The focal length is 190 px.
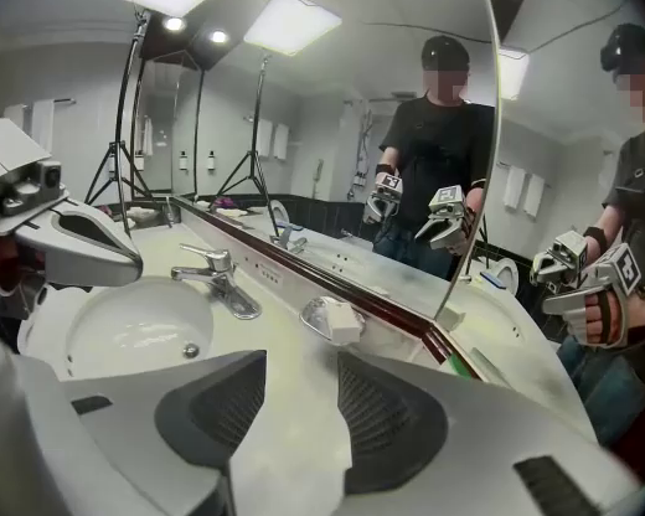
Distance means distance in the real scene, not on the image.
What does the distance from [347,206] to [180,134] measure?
2.00m

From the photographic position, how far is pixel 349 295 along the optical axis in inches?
13.02

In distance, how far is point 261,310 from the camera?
0.41 metres

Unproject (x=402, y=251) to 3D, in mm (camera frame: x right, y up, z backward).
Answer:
(374, 31, -842)

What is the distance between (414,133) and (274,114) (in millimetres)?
1630

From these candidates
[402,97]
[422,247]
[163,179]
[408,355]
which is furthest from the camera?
[402,97]

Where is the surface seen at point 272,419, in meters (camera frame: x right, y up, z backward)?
(-0.066, -0.227, -0.206)

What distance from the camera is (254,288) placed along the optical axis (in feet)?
1.60

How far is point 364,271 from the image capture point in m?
0.73

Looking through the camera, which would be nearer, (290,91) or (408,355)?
(408,355)

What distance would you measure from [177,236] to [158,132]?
4.417 ft

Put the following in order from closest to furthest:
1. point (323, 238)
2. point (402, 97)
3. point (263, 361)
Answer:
point (263, 361) → point (323, 238) → point (402, 97)

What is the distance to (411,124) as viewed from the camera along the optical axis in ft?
2.18

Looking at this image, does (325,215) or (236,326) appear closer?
(236,326)

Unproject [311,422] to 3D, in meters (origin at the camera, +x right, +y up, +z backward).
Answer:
(-0.011, -0.233, -0.214)

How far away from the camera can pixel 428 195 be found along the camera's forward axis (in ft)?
2.34

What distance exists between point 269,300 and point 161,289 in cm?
33.8

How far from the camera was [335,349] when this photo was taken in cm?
35.1

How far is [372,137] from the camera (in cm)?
213.3

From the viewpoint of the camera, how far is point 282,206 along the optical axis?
1893 mm

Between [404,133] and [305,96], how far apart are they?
1769 millimetres

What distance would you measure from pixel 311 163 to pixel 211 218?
166.1 cm

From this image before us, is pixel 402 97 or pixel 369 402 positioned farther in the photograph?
pixel 402 97
